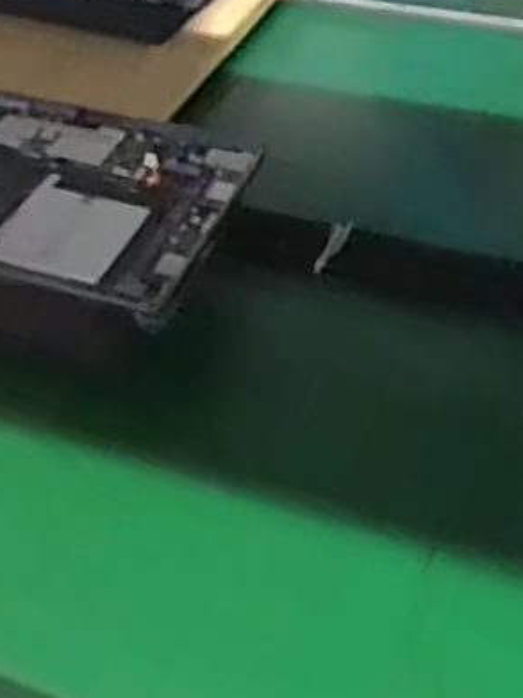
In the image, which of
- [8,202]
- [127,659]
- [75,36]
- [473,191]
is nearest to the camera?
[127,659]

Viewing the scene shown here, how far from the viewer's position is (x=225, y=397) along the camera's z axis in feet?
1.861

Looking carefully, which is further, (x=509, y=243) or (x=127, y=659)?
(x=509, y=243)

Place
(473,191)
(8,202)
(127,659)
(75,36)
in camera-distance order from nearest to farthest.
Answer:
(127,659)
(8,202)
(75,36)
(473,191)

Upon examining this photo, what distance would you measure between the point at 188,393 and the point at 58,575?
0.377ft

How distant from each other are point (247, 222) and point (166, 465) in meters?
0.150

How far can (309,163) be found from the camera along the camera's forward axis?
0.864 metres

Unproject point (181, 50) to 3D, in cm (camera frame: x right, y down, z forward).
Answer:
(-6.2, -23.2, 81.8)

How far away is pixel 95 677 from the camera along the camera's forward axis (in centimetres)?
54.3

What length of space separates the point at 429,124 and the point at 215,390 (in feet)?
1.411

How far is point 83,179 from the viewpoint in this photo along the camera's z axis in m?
0.633

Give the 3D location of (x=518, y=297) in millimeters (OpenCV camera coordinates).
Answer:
(140, -29, 597)

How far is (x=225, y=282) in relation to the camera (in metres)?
0.574

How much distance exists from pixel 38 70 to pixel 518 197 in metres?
0.440

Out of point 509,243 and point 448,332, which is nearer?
point 448,332

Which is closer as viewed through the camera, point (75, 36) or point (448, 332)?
point (448, 332)

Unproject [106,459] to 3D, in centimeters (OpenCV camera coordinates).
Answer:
(-8.1, 5.8, 55.7)

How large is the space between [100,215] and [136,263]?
4.8 cm

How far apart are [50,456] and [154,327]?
86mm

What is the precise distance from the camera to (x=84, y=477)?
1.817ft

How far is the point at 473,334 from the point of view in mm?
593

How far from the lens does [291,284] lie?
0.591 meters

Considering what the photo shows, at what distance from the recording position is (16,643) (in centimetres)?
53.4
